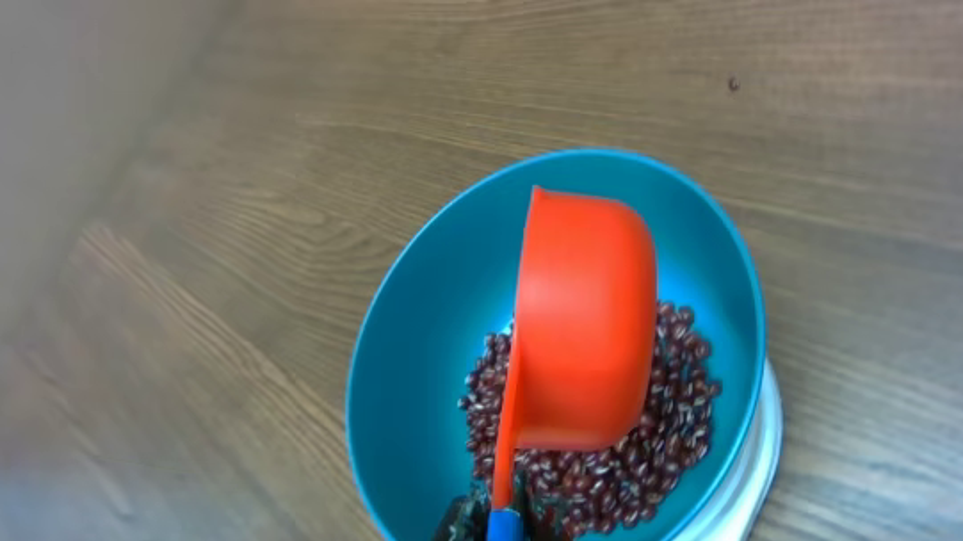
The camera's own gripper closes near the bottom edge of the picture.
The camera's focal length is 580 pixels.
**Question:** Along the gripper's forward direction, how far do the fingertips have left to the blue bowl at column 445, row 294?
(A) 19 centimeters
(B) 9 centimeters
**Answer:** (A)

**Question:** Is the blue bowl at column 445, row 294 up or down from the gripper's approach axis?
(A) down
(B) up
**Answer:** (A)

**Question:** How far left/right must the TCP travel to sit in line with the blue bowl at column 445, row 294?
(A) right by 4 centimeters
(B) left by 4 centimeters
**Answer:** (B)

